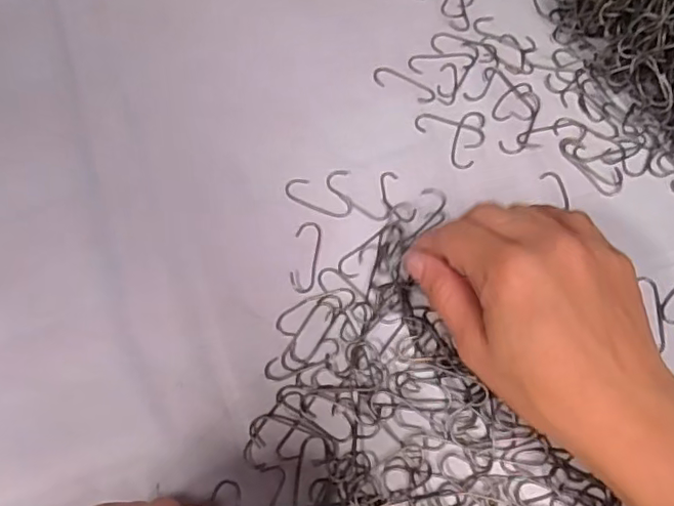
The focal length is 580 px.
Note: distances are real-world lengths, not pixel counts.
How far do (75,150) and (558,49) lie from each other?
1.032ft

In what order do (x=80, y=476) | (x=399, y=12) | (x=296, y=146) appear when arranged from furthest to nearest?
(x=399, y=12) > (x=296, y=146) > (x=80, y=476)

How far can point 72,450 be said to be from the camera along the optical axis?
0.952 ft

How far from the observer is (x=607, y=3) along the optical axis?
1.143 feet

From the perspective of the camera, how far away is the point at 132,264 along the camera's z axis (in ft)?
1.092

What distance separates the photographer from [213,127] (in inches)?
14.37

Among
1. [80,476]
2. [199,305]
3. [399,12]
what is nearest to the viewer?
[80,476]

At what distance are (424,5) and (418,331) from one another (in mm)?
227

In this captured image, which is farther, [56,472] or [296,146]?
[296,146]

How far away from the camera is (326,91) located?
37.5 cm

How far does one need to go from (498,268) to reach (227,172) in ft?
0.621

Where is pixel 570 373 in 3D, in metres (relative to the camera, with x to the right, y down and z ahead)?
(0.086, 0.044, 0.215)

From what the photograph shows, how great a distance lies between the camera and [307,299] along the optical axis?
32.2 cm

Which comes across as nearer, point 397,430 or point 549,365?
point 549,365

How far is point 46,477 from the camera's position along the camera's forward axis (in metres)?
0.287

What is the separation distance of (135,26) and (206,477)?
11.51 inches

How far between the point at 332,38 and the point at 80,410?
0.274 m

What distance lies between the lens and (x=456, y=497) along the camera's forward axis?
282 millimetres

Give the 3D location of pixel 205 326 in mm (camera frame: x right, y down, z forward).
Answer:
(-72, 40, 318)

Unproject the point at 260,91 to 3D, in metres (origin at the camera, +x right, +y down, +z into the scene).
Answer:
(-0.049, -0.104, 0.374)

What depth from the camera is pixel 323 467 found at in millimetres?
287

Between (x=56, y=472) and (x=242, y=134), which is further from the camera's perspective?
(x=242, y=134)

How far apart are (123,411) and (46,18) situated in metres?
0.270
